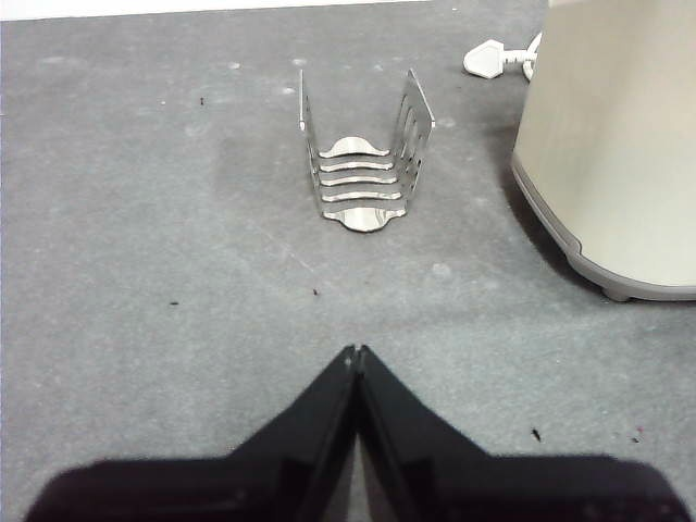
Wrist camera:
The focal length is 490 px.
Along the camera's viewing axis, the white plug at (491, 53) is 474 mm out.
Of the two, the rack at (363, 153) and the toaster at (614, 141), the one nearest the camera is the toaster.
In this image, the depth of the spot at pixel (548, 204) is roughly 268 mm.
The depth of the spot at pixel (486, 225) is 306 mm.
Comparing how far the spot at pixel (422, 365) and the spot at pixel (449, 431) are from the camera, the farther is the spot at pixel (422, 365).
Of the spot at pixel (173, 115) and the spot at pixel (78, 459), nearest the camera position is the spot at pixel (78, 459).
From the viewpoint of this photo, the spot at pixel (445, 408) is 212 mm away.
